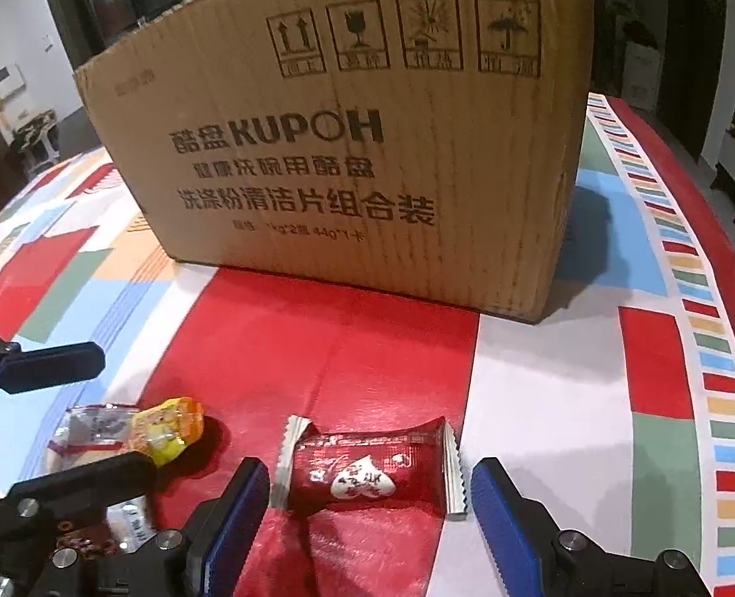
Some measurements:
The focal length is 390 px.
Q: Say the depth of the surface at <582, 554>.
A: 60 mm
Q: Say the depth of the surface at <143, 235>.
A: 290 mm
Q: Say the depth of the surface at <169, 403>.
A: 151 mm
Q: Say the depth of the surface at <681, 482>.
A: 101 mm
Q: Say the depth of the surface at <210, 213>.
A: 188 mm
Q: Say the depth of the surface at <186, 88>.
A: 129 mm
